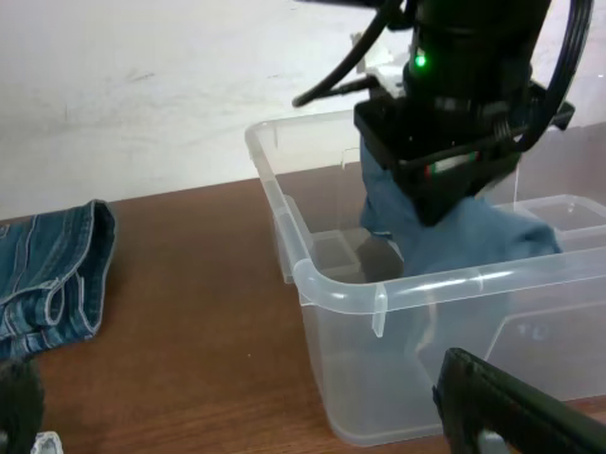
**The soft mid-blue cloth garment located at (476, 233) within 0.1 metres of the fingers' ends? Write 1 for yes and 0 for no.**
0

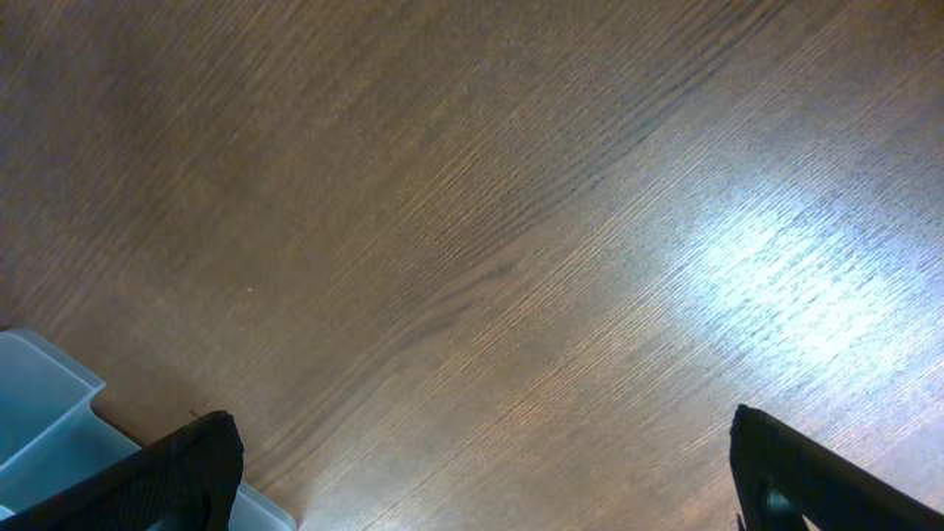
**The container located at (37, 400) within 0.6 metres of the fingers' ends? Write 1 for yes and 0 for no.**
1

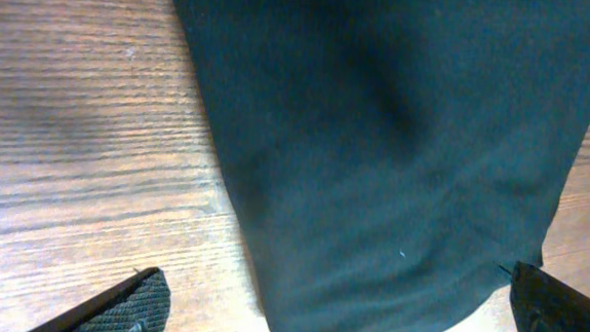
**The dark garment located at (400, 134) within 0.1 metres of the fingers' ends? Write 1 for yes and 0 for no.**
1

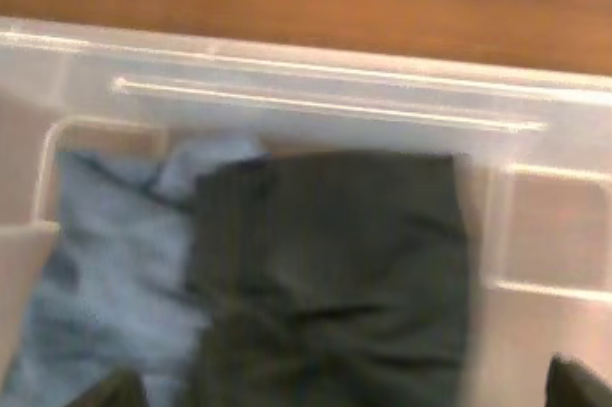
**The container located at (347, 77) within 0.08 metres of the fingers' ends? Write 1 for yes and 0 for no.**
0

